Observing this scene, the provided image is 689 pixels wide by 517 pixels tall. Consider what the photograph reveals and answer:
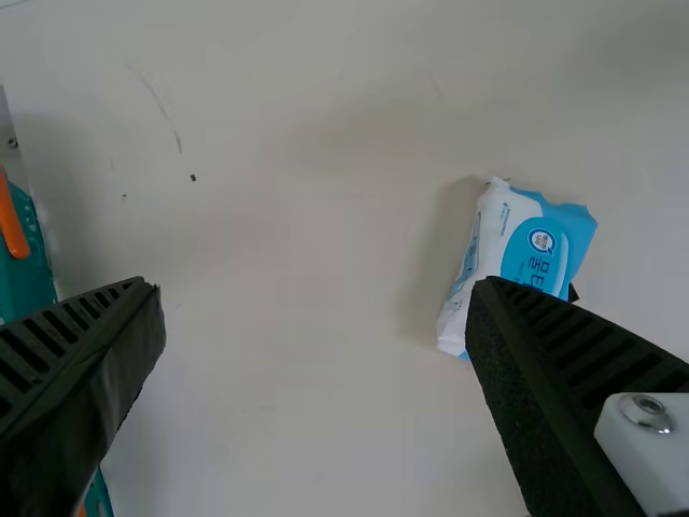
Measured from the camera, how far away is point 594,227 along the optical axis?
30.3cm

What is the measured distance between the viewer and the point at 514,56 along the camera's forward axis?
0.384 m

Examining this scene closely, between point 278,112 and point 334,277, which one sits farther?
point 278,112

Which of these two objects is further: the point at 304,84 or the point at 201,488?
the point at 304,84

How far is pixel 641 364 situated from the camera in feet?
0.253

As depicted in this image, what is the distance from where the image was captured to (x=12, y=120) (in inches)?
14.13

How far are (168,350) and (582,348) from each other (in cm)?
30.1

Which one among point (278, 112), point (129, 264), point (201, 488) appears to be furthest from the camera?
point (278, 112)

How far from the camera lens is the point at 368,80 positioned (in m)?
0.375

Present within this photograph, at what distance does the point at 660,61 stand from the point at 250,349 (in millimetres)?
445

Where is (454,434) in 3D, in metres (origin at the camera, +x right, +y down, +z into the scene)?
(0.081, 0.135, 0.308)

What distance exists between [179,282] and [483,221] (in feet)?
0.777

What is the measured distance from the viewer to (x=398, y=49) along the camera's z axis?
15.09 inches

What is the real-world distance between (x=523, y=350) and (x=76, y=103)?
0.415 m

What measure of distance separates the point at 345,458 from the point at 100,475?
17.3 centimetres

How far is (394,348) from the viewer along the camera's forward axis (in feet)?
1.053

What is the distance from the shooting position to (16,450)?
0.062 meters

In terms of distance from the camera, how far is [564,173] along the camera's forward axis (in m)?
0.358

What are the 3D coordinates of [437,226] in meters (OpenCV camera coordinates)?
(0.076, -0.021, 0.345)

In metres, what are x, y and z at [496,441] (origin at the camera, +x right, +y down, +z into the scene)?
(0.112, 0.140, 0.307)

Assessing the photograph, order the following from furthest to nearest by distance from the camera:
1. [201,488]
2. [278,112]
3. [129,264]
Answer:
[278,112] > [129,264] > [201,488]

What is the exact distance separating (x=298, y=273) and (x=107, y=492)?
20.5cm

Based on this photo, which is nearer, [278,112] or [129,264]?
[129,264]
